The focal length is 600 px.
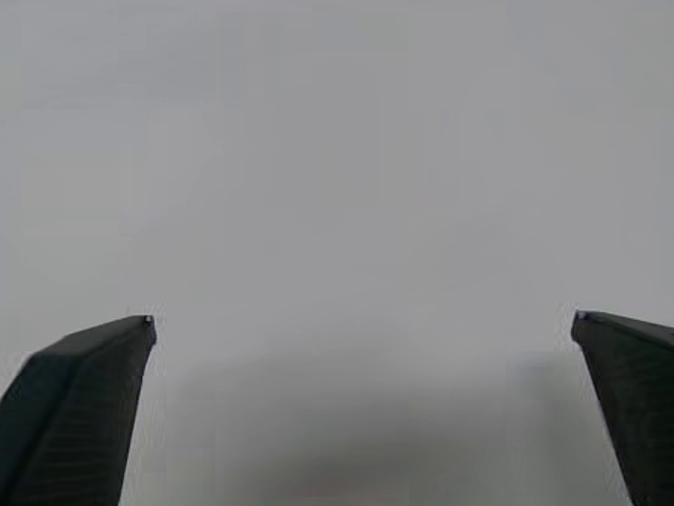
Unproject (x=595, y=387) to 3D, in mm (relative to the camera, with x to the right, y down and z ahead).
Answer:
(42, 22, 98)

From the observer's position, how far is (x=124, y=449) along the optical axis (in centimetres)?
8.5

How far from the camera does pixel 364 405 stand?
0.412ft

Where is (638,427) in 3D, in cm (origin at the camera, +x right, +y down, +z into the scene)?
(4.2, 2.5, 8.5)

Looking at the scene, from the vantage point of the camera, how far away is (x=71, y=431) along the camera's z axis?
0.066 meters

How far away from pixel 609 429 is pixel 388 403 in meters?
0.046

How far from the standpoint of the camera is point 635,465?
8.5 cm

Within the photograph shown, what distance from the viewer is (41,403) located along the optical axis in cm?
6.4

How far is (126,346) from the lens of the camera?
0.282ft

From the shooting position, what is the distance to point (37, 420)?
6.2 cm

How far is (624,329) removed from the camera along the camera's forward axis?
9.0 centimetres

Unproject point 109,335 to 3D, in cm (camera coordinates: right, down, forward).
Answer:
(-3.2, 1.2, 8.3)

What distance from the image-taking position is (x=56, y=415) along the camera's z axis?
6.3cm
